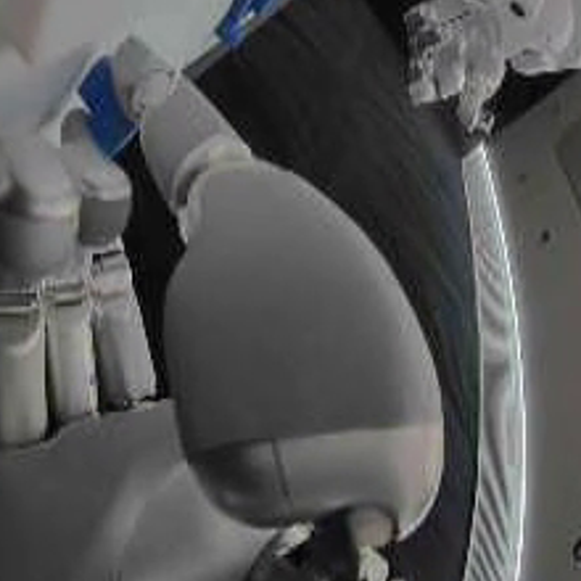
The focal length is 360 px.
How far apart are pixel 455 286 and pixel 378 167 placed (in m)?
0.587

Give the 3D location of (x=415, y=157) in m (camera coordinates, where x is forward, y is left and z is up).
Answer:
(1.777, -0.660, 0.502)

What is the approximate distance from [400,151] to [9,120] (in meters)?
1.735

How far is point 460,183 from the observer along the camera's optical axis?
225.2 cm

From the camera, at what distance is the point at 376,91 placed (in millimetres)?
1715

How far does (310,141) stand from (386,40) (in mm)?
1628

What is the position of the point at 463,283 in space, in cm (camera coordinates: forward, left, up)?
(171.6, -84.1, -0.3)

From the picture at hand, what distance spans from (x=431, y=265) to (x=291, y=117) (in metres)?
0.789

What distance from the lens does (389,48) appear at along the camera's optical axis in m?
2.228

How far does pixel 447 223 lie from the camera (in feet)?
5.937

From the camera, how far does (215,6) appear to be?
0.193 m

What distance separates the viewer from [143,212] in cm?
64.3

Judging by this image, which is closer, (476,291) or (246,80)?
(246,80)

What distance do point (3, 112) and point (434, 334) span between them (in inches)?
55.96

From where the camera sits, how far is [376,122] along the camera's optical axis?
5.108ft

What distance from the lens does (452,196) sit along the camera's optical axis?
202.1cm

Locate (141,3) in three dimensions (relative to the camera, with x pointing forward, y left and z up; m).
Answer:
(0.076, 0.036, 0.061)

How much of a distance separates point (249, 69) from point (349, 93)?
606 mm

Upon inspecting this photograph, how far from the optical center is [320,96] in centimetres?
127.7
